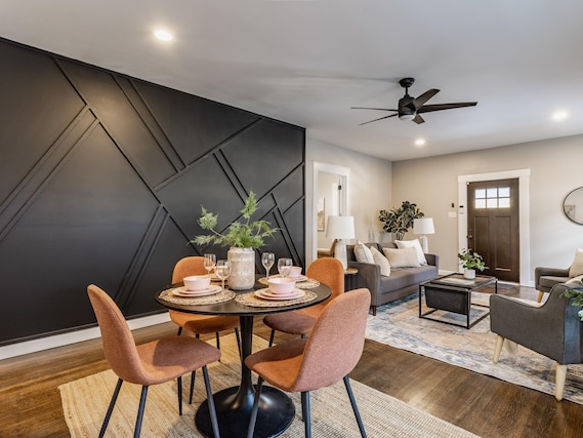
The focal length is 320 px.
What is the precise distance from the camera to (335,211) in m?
6.81

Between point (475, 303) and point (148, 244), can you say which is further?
point (475, 303)

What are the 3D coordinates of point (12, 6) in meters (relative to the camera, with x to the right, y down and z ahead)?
(-2.00, -1.52, 2.28)

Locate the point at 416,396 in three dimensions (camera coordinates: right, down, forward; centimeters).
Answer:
(85, 121, 214)

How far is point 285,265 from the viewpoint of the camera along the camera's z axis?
2.02 meters

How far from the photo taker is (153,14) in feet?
7.73

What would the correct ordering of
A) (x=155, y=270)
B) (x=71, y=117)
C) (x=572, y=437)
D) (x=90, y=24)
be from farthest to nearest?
(x=155, y=270) → (x=71, y=117) → (x=90, y=24) → (x=572, y=437)

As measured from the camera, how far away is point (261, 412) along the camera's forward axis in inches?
73.3

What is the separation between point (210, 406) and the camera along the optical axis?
1545 millimetres

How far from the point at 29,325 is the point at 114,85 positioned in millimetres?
2401

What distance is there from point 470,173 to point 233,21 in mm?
5844

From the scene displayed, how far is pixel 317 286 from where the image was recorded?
6.54 feet

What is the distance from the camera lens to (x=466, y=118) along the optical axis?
15.0 ft

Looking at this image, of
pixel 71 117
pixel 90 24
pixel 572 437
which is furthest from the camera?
pixel 71 117

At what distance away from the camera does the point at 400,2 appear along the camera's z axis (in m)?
2.20

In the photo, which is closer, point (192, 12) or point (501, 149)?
point (192, 12)

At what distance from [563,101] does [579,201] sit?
91.6 inches

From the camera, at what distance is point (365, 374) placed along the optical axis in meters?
2.44

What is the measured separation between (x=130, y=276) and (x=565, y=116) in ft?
19.8

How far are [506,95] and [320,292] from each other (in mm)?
3624

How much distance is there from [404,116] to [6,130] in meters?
3.70

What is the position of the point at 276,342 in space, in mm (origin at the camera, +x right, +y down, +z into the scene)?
(-149, 1197, 3072)

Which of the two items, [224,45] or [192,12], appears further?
[224,45]
